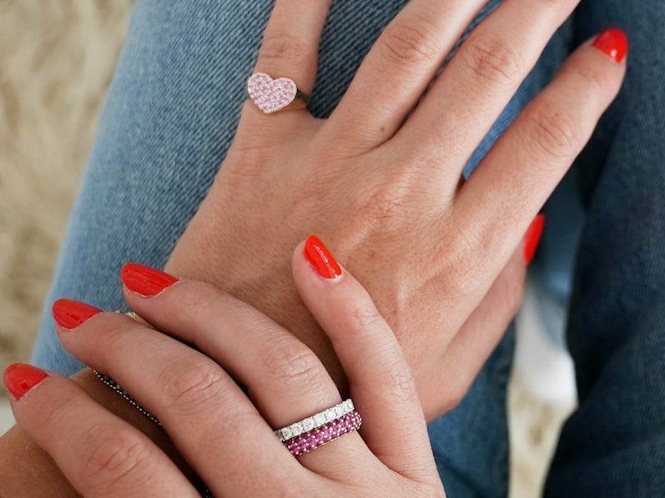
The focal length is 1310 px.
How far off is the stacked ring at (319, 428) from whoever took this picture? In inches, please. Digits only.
12.0
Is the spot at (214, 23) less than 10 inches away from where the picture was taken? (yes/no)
No
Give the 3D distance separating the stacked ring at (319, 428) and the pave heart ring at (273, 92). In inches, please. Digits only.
4.1
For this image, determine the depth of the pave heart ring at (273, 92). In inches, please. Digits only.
14.0
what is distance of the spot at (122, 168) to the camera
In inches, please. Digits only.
15.1
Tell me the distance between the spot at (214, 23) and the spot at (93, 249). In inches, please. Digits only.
2.9
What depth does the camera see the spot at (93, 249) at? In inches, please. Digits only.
15.1
